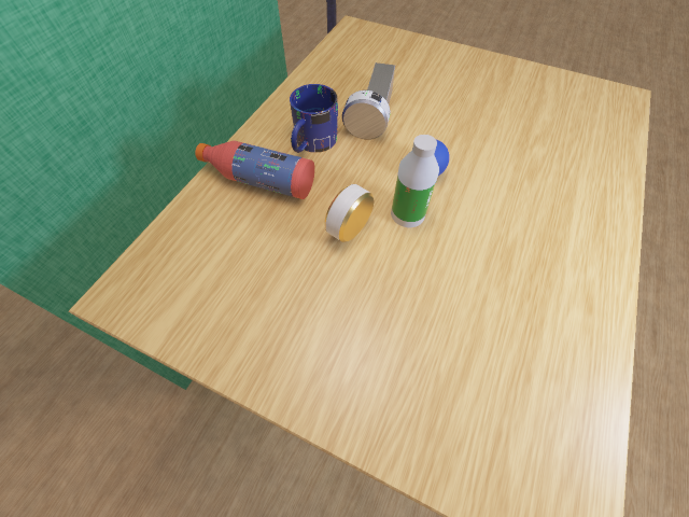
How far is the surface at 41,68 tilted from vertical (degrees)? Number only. 0
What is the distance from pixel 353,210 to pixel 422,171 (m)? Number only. 0.107
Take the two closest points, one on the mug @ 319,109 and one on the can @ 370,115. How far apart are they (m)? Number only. 0.008
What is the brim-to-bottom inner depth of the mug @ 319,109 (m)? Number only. 0.081
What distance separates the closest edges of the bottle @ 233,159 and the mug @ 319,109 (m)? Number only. 0.021
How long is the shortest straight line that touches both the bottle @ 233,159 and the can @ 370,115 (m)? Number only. 0.121
